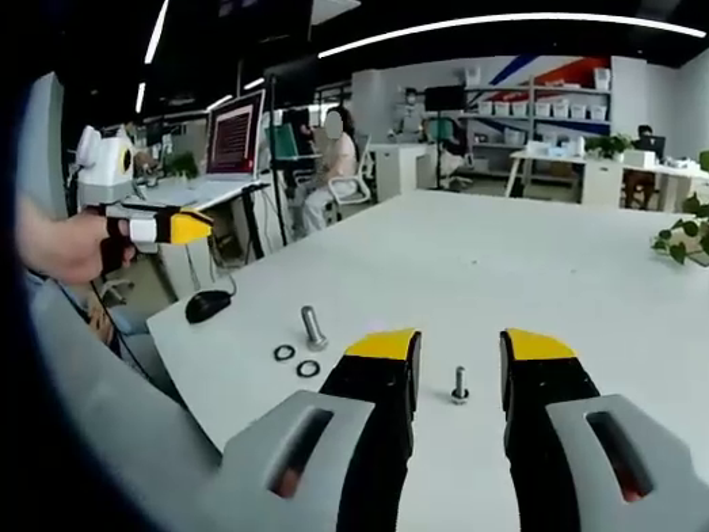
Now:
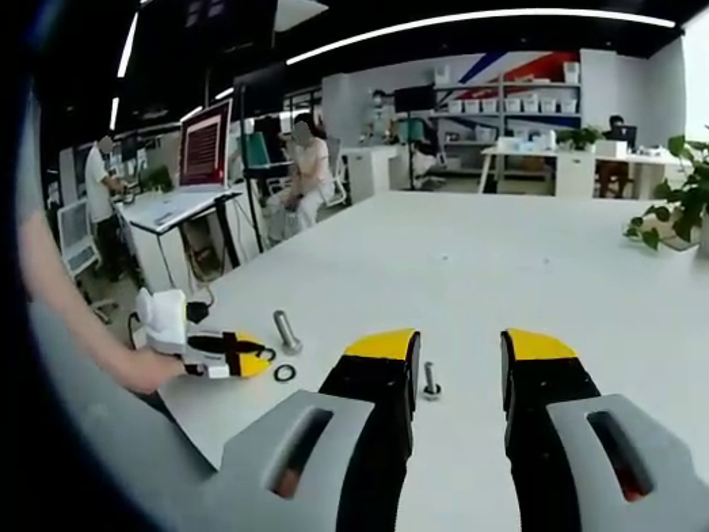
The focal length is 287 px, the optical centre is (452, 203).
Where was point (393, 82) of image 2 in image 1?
[424, 80]
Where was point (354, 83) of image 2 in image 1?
[385, 80]
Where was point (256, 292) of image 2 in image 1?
[281, 284]
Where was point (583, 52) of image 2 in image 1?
[614, 59]
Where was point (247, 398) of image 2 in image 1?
[267, 392]
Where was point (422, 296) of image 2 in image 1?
[451, 298]
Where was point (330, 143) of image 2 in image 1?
[357, 138]
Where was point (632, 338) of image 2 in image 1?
[655, 352]
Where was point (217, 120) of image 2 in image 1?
[249, 110]
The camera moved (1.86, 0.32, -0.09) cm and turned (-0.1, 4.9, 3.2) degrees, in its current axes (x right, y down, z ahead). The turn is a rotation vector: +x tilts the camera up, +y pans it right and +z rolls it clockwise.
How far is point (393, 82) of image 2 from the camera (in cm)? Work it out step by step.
Match in image 1: (424, 80)
Lens distortion: too large to triangulate
Depth ≈ 574.3 cm
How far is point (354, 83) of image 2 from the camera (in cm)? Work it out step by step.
Match in image 1: (385, 80)
Lens distortion: too large to triangulate
Depth ≈ 591.0 cm
